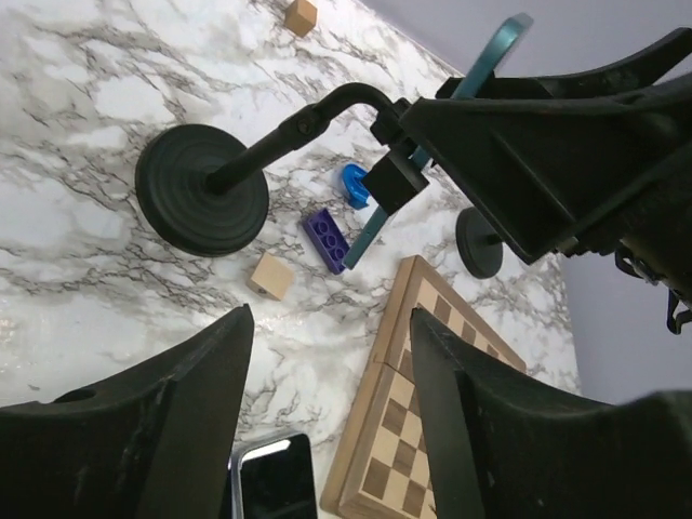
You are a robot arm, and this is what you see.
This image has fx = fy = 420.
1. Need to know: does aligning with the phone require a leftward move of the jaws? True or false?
True
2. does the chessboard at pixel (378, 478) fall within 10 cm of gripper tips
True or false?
False
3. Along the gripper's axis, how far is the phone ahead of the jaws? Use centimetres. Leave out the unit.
1.0
